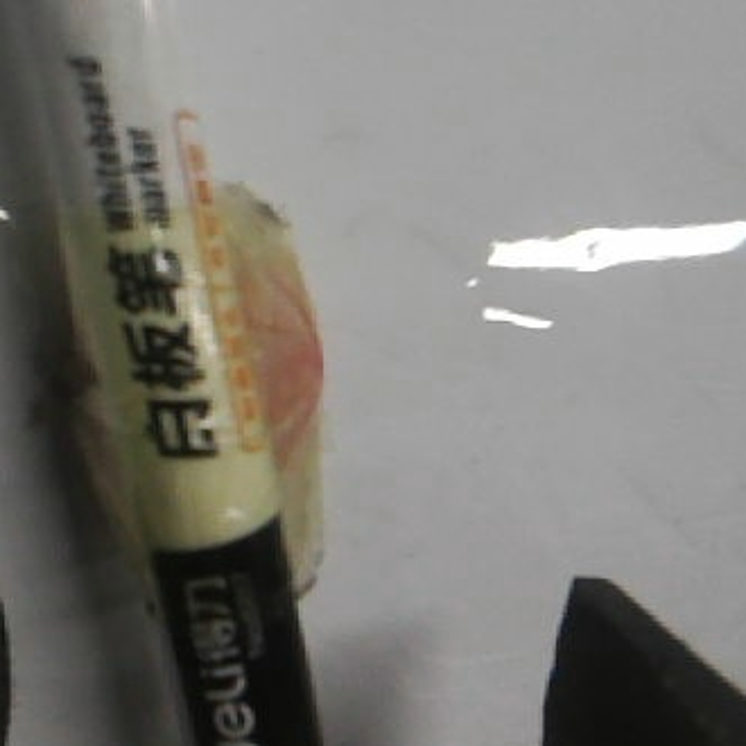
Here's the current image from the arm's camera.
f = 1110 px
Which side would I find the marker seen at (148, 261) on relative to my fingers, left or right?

Left

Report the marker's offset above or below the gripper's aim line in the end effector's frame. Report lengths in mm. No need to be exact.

Up by 42 millimetres

